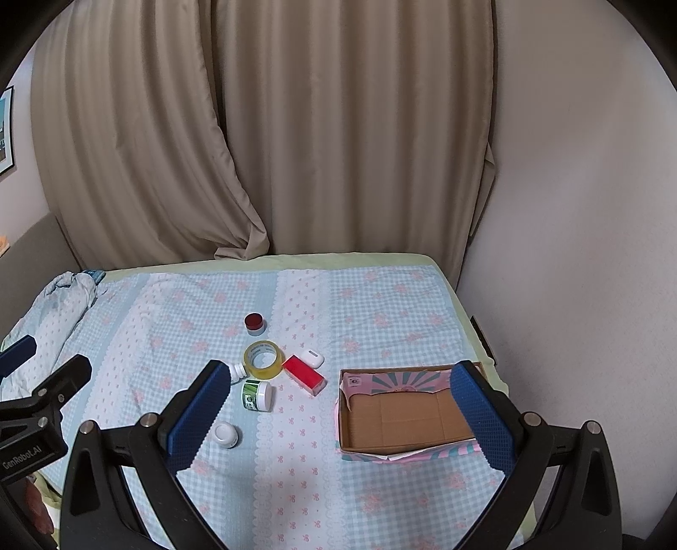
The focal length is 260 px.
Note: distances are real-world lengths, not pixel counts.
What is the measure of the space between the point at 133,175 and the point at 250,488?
107.2 centimetres

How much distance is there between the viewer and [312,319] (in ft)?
2.403

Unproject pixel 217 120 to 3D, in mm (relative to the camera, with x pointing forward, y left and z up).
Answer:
(606, 372, 511)

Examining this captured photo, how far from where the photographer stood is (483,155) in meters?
0.800

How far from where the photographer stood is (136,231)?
2.748 feet

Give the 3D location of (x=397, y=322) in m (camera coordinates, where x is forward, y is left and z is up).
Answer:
(0.714, -0.164, -0.098)

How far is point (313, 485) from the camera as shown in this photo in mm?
388

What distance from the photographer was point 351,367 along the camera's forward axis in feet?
1.993

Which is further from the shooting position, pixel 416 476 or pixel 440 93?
pixel 440 93

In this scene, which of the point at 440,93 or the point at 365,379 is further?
the point at 440,93

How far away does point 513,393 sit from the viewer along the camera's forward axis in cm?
65.8

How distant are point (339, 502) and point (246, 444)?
0.738 ft

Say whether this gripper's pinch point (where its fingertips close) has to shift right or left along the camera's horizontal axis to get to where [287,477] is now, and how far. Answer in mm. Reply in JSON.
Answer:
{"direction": "left", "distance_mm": 102}

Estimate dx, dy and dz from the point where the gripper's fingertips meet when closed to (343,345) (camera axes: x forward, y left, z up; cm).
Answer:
(53.3, -1.0, -11.2)

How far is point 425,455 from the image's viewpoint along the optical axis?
414 mm

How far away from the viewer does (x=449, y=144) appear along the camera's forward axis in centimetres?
79.0

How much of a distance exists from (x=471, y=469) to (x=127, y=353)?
0.966 meters

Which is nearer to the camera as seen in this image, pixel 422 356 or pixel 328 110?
pixel 422 356

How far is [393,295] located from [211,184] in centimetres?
71.6

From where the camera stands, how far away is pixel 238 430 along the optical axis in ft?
1.553

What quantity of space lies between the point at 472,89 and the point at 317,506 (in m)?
1.318

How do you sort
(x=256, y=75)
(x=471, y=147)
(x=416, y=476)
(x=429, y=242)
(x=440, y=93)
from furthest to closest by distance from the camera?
(x=429, y=242), (x=471, y=147), (x=440, y=93), (x=256, y=75), (x=416, y=476)

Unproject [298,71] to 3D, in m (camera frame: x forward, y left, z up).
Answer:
(0.611, 0.134, 0.697)

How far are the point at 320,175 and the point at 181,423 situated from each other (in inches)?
35.91

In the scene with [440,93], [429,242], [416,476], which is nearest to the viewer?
[416,476]

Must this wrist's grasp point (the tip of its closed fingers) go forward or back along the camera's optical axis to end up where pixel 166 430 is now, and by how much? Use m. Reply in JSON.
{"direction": "back", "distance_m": 0.071}

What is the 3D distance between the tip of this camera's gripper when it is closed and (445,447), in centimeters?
43.3
